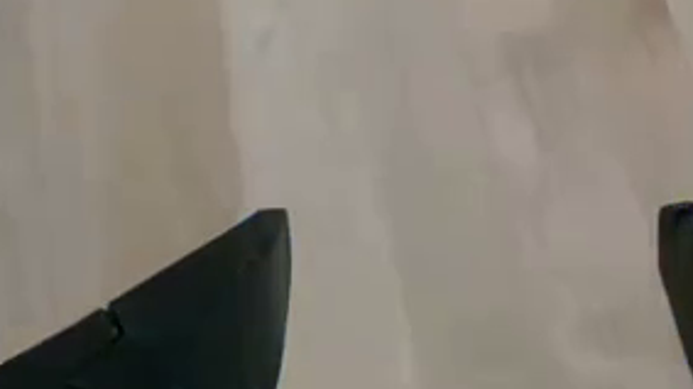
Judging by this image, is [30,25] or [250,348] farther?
[30,25]

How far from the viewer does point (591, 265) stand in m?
0.273

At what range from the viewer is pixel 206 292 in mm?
80

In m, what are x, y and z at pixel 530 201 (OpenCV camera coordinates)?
(0.066, 0.002, 0.283)

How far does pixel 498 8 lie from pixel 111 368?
28.3 cm

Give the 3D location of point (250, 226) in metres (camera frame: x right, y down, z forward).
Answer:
(-0.012, 0.004, 0.101)

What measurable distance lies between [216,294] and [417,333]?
0.621 ft

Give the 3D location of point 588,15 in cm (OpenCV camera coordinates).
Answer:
(10.2, -7.5, 32.0)

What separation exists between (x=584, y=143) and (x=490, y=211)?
4.8cm

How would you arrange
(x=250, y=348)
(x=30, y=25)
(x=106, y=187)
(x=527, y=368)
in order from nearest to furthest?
(x=250, y=348) < (x=527, y=368) < (x=106, y=187) < (x=30, y=25)

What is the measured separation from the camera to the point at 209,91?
0.299 metres

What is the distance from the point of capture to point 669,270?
10.4 cm

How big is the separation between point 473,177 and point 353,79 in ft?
0.197

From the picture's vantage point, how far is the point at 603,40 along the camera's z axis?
315mm

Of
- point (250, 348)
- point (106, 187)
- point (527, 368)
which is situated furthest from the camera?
point (106, 187)

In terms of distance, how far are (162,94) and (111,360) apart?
0.242 metres

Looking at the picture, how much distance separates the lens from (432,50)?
31.1cm

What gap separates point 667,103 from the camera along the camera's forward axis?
303mm

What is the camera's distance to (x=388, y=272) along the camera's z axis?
0.889 ft

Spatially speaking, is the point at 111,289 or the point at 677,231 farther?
the point at 111,289

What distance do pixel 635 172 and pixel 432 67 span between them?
87 millimetres

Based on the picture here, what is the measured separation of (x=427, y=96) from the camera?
0.301 metres

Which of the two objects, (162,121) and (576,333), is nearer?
(576,333)
